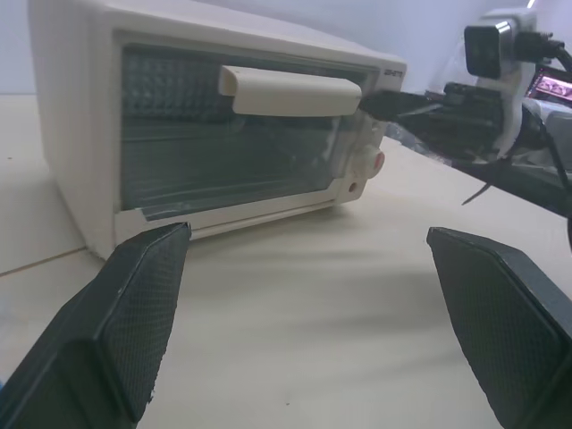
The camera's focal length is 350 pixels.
**Question:** What distance separates the spot at pixel 544,336 from the spot at pixel 484,151?
[A] 27.4cm [B] 12.6cm
**Answer:** A

**Question:** What is the distance between the camera and the spot at pixel 544,336?
[A] 52.5cm [B] 6.0cm [C] 12.4cm [D] 25.5cm
**Answer:** B

**Question:** What's the distance to the spot at pixel 448,114 from the camera position?
[A] 29.5cm [B] 60.0cm
**Answer:** A

**Question:** Checking: how far is the spot at pixel 257,229 from the spot at pixel 339,113?
[A] 13.7cm [B] 21.0cm
**Answer:** A

**Question:** What's the z-distance of the spot at pixel 339,113 from the camera?
[A] 20.5cm [B] 29.1cm
**Answer:** B

**Question:** Camera-to-spot at pixel 484,151 range?
[A] 56.8cm [B] 29.3cm
**Answer:** B

**Question:** What's the distance from my viewpoint to the spot at pixel 152,47?
[A] 20.2cm [B] 12.8cm [C] 31.7cm
**Answer:** A

